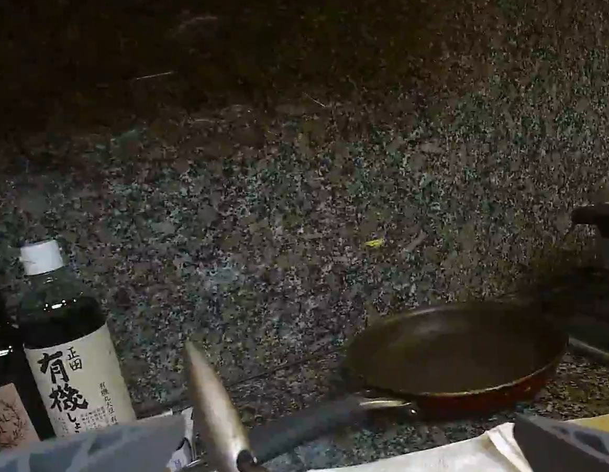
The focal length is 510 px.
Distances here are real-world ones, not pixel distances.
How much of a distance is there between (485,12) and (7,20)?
1.737 ft

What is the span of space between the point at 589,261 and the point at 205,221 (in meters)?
0.567

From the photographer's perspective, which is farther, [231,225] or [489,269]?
[489,269]

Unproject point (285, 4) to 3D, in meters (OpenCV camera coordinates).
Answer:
(-0.021, -0.242, 0.537)

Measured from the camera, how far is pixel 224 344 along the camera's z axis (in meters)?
0.552

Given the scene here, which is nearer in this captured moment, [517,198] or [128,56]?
[128,56]

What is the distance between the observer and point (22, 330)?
1.289 ft

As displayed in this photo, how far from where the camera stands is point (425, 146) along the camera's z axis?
0.611 metres

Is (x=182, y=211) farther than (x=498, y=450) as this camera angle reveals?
Yes

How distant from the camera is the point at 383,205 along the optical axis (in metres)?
0.600

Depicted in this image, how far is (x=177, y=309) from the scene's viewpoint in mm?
532

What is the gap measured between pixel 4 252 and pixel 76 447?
455 mm

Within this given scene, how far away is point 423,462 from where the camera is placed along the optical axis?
0.980 ft

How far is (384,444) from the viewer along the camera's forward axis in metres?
0.394

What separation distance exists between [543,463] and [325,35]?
53.2 cm

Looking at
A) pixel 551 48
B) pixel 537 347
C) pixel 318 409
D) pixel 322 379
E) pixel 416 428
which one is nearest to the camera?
pixel 318 409

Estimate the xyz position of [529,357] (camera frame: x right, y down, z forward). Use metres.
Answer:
(0.213, 0.113, 0.456)

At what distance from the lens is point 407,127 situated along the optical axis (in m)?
0.600

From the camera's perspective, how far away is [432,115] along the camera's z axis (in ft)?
1.999

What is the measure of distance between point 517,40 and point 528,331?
0.386 m

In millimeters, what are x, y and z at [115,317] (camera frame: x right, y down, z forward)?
(-191, 80, 512)

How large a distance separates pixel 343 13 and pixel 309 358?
38.8 centimetres

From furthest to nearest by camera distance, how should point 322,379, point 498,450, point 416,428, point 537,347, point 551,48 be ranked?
1. point 551,48
2. point 322,379
3. point 537,347
4. point 416,428
5. point 498,450
